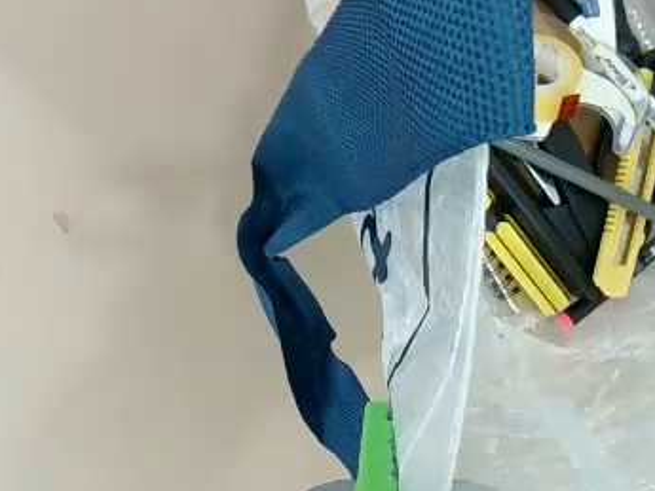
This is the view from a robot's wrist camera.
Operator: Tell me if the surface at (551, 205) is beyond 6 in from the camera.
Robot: yep
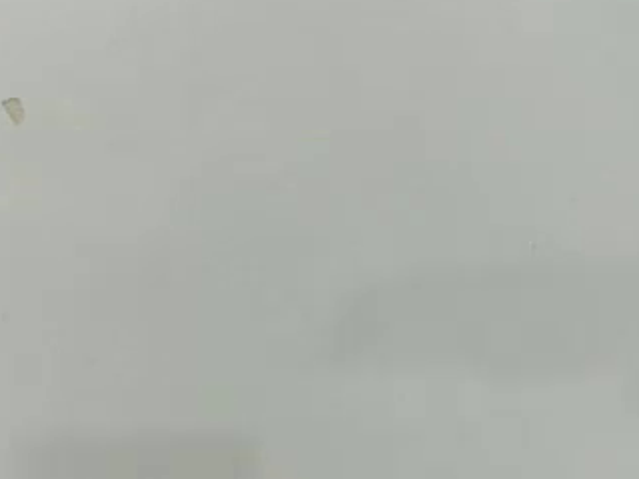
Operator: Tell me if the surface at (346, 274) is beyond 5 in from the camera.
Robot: yep
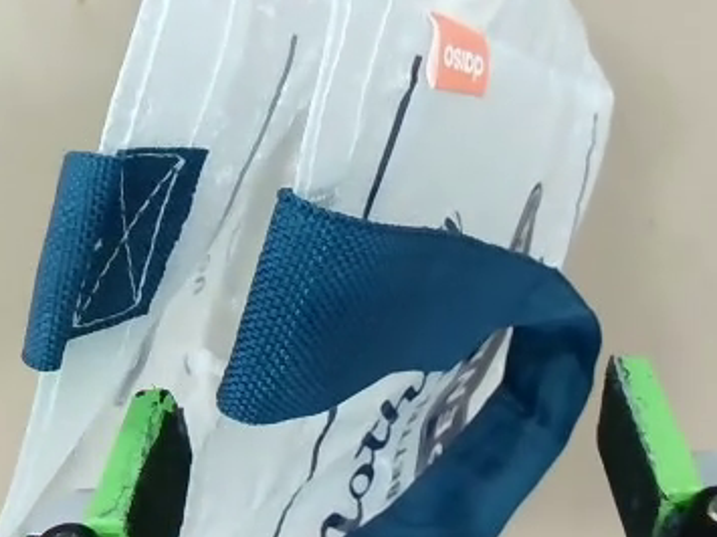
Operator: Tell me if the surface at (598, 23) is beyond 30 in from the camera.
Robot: nope
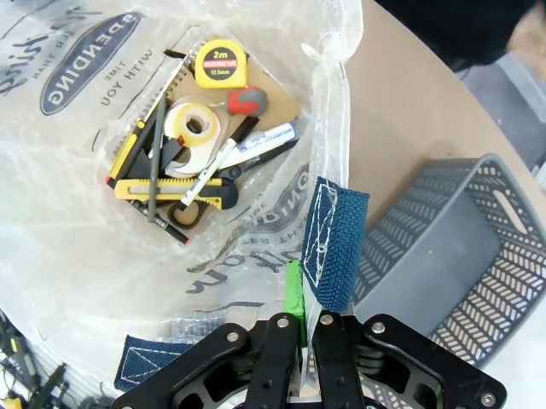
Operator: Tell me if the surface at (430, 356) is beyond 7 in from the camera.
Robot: nope
